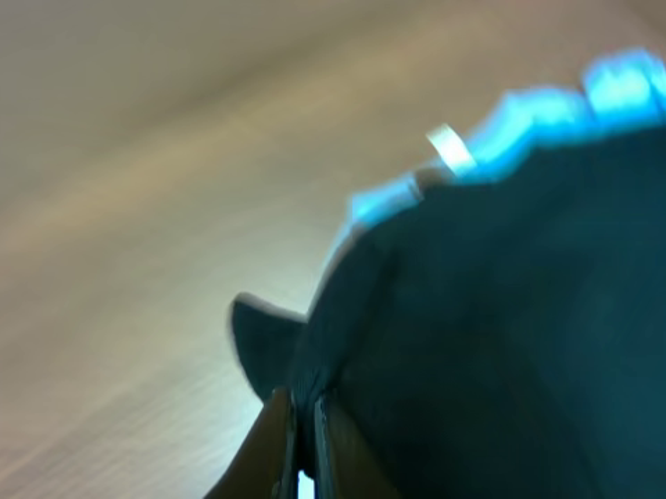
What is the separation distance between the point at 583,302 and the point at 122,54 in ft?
1.47

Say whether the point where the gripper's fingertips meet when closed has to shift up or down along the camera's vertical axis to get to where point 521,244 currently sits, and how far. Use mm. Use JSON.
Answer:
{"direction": "up", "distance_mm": 39}

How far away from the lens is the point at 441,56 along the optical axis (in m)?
0.51

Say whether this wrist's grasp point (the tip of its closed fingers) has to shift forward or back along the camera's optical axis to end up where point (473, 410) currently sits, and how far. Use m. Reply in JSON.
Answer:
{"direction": "forward", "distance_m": 0.252}

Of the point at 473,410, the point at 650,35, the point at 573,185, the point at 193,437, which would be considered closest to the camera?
the point at 473,410

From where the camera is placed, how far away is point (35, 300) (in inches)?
17.56

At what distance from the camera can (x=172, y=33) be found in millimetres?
403

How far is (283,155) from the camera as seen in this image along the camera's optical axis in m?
0.48

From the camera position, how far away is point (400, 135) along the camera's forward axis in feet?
1.57

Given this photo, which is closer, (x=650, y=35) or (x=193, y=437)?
(x=193, y=437)

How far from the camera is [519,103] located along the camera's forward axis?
480 mm

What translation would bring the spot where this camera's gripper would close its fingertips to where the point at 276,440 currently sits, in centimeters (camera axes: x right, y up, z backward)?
(-0.2, 0.5, 2.6)

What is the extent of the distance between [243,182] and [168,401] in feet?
0.75

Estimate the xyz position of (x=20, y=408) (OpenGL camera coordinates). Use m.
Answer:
(-0.298, -0.151, -0.408)

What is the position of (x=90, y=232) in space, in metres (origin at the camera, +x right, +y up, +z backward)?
(-0.261, 0.019, -0.468)

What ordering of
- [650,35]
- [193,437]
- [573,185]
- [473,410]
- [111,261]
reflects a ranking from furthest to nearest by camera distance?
[650,35] > [111,261] > [573,185] > [193,437] > [473,410]

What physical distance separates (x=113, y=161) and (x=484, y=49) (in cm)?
43.2

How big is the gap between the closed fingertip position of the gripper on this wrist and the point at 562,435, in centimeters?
31.6

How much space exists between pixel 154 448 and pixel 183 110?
0.34 meters

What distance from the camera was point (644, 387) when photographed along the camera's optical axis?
1.121 ft

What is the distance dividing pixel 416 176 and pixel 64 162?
1.219ft

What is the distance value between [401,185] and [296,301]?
0.515 ft

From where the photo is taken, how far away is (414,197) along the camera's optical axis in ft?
1.45

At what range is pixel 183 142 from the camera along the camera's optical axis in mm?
497

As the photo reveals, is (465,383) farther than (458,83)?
No

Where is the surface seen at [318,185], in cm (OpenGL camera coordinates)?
(-1.6, 6.7, -46.5)

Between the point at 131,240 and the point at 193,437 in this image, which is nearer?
the point at 193,437
